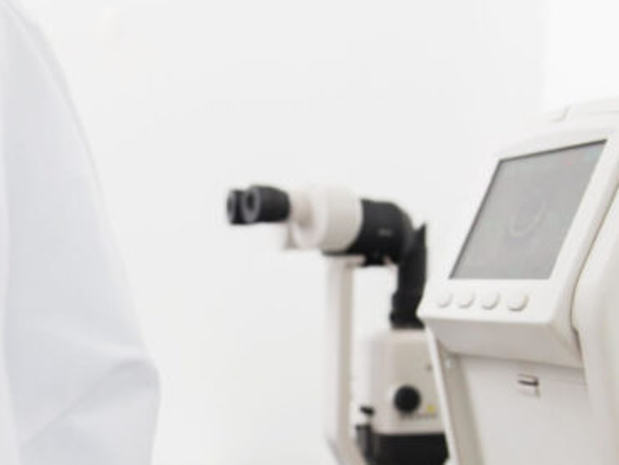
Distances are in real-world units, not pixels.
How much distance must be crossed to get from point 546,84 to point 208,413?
1111mm

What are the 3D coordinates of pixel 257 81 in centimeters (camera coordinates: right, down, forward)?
(-11, -32, 240)

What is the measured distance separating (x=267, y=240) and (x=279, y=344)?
227 millimetres

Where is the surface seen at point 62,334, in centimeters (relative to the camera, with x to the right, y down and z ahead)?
(-12, 5, 54)

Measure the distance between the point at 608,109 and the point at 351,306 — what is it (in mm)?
692

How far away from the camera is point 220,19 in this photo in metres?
2.38

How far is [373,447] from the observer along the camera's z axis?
131 centimetres

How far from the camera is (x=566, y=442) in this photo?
2.36 ft

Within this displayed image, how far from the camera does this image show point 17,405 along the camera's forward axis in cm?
53

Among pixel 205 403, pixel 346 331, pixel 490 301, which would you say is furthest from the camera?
pixel 205 403

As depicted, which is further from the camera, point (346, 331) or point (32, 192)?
point (346, 331)

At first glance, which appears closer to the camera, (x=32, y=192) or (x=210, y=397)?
(x=32, y=192)

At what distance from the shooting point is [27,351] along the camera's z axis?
532 millimetres

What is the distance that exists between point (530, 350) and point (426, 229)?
0.71m

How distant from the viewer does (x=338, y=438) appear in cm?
132

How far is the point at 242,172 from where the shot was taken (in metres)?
2.37

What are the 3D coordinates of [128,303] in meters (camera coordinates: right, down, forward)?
(-0.10, 0.04, 0.57)

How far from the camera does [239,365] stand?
2.34 metres

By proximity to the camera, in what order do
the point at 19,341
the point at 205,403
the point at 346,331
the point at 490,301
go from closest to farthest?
the point at 19,341, the point at 490,301, the point at 346,331, the point at 205,403

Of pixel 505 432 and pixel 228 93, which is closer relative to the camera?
pixel 505 432

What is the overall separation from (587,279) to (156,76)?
5.88 feet

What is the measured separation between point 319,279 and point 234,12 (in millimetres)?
599

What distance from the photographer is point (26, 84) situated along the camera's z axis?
0.55 m
